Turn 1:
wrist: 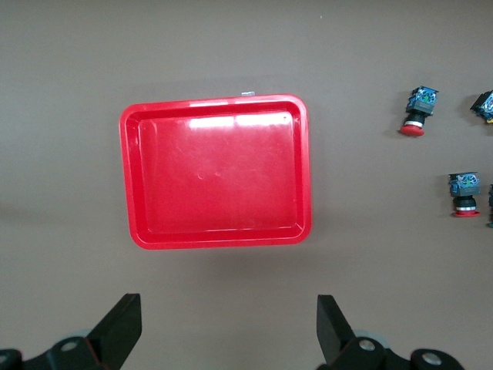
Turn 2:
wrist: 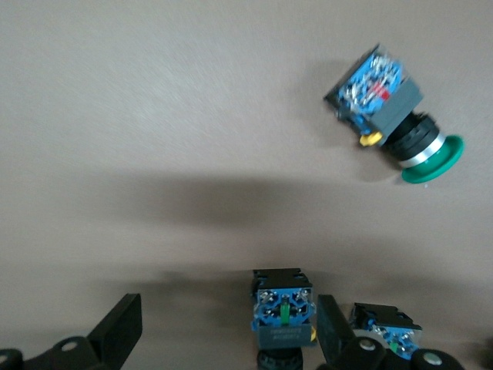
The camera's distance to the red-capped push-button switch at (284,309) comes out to 17.6 cm.
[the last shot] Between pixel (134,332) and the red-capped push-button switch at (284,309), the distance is 8.3 cm.
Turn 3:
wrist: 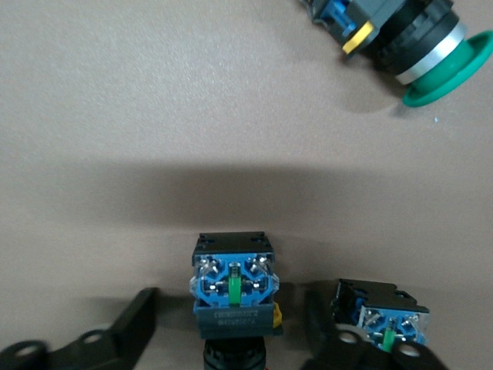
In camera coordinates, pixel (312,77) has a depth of 13.8 cm.
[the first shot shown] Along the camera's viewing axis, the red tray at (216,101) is 52.9 cm out.
